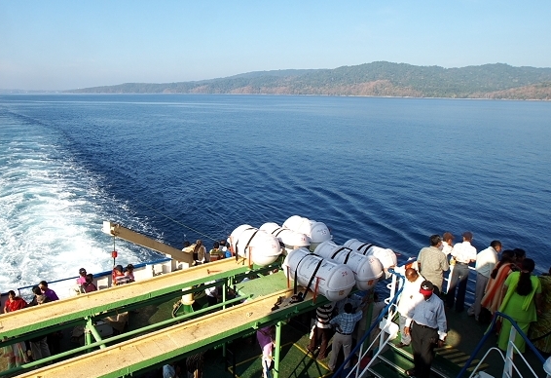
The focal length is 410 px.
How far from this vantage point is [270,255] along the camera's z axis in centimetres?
968

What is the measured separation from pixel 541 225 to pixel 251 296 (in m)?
28.3

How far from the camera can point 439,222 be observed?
98.0 ft

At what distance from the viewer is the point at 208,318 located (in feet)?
24.4

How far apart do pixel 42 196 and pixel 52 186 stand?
2.69 metres

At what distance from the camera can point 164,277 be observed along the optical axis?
8.92 metres

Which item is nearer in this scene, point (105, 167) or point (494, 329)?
point (494, 329)

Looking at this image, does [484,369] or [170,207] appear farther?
[170,207]

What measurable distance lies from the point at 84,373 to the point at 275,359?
151 inches

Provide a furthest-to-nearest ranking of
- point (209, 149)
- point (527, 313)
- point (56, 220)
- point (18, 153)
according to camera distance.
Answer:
point (209, 149)
point (18, 153)
point (56, 220)
point (527, 313)

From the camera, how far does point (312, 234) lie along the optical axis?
35.2ft

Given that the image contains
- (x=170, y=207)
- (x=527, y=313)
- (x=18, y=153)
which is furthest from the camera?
(x=18, y=153)

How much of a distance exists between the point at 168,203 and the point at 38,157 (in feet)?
54.9

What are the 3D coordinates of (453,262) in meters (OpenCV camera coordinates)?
(4.30, 1.79, 10.82)

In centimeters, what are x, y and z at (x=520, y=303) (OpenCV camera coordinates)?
(427, 200, 796)

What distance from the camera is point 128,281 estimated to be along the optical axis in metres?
10.9

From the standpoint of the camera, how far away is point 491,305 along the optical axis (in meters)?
9.20

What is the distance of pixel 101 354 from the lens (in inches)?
243

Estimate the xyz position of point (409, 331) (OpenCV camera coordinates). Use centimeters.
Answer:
(231, 250, 773)

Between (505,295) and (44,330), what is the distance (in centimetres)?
841

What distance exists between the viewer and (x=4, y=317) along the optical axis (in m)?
7.10

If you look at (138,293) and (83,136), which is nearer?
(138,293)

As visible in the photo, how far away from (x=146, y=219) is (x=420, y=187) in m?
24.9
